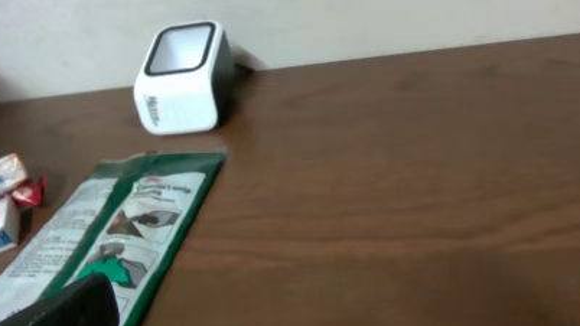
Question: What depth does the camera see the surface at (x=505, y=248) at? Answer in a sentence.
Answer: The camera's distance to the surface at (x=505, y=248) comes out to 0.298 m.

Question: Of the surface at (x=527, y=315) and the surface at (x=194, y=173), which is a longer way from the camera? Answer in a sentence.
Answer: Checking the surface at (x=527, y=315) against the surface at (x=194, y=173), the farther from the camera turns out to be the surface at (x=194, y=173).

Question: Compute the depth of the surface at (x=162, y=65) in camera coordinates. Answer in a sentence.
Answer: The depth of the surface at (x=162, y=65) is 0.524 m.

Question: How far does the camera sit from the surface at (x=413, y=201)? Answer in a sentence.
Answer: The surface at (x=413, y=201) appears at a camera distance of 0.356 m.

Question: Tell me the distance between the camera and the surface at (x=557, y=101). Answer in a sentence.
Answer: Seen from the camera, the surface at (x=557, y=101) lies at a depth of 0.422 m.

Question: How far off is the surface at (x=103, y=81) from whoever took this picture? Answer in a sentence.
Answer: The surface at (x=103, y=81) is at a depth of 0.690 m.

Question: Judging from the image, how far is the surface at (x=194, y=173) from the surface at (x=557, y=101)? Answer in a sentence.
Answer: Taking depth into account, the surface at (x=194, y=173) and the surface at (x=557, y=101) are 0.351 m apart.

